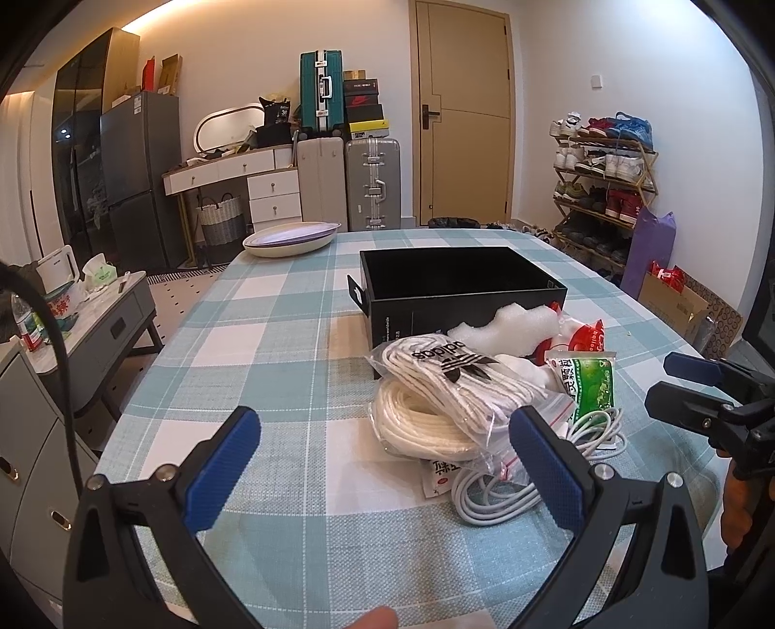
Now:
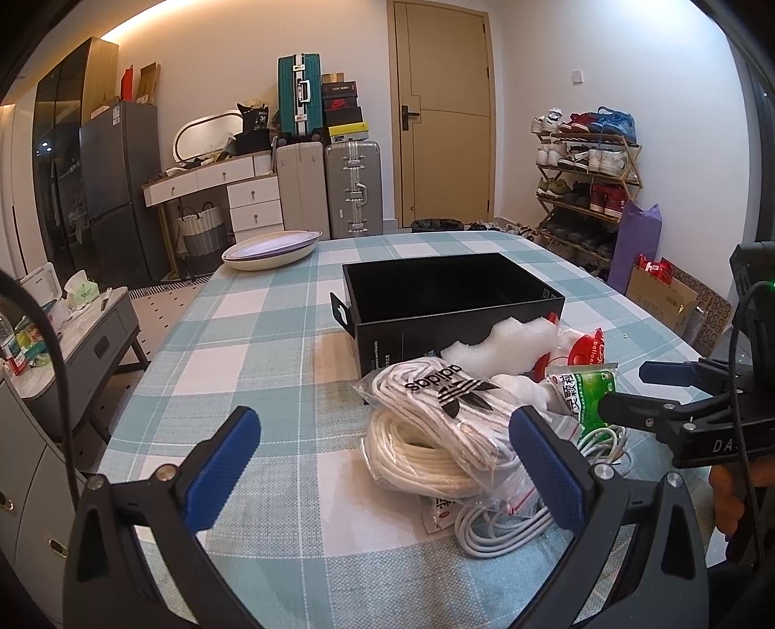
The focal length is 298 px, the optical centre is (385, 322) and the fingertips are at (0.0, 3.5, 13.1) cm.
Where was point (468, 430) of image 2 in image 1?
[466, 394]
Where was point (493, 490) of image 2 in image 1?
[488, 452]
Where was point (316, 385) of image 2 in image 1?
[329, 360]
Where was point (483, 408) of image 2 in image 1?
[483, 377]
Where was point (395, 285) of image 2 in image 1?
[408, 272]
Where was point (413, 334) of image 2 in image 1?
[423, 314]
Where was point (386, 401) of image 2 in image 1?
[394, 370]
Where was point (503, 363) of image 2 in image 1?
[506, 345]
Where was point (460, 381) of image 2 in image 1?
[463, 355]
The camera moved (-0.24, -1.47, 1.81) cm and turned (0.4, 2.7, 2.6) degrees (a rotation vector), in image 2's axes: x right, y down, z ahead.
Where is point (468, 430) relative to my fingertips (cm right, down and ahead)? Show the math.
Same point in image 1: (466, 394)
Lens distortion: too large to triangulate
Depth ≈ 13.3 cm
Right of the camera ≈ 4.0 cm
Down from the camera ≈ 5.2 cm
Offset = (right, down, depth) - fingertips = (4.0, 5.2, 13.3) - (0.0, 3.5, 13.1) = (4.0, 1.7, 0.2) cm
Between the fingers? maybe
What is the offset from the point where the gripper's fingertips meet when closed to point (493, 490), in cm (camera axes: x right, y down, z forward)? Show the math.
Same point in image 1: (488, 452)
Lens distortion: too large to triangulate
Depth ≈ 11.9 cm
Right of the camera ≈ 5.2 cm
Down from the camera ≈ 8.0 cm
Offset = (right, down, depth) - fingertips = (5.2, 8.0, 11.9) - (0.0, 3.5, 13.1) = (5.2, 4.5, -1.2) cm
Between the fingers? no
